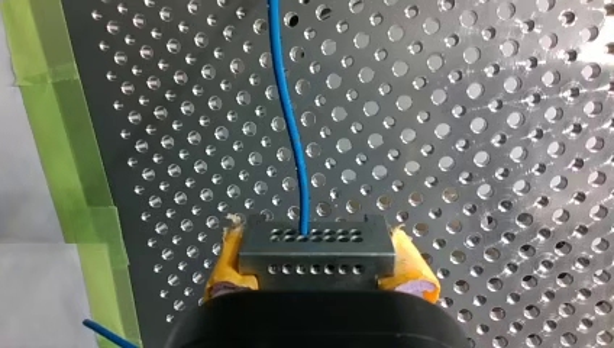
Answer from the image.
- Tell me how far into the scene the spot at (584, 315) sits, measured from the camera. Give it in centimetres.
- Close to 26.8 centimetres.
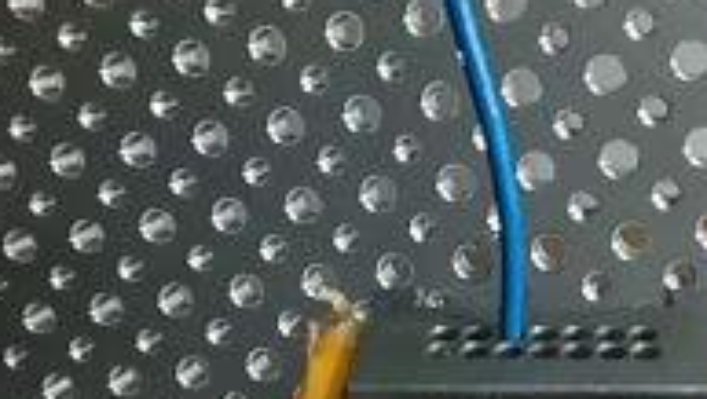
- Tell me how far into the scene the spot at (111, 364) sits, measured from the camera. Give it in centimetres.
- Close to 30.8 centimetres.
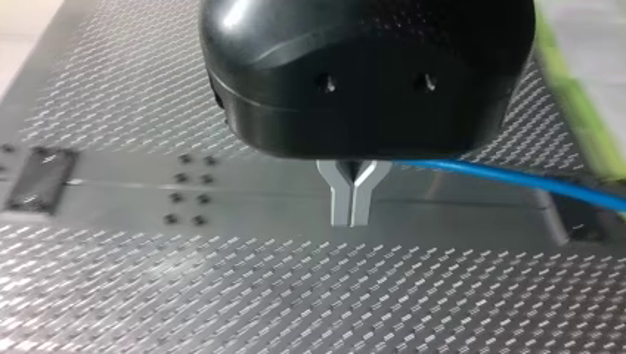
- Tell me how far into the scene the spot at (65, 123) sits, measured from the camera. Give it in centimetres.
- Close to 57.5 centimetres.
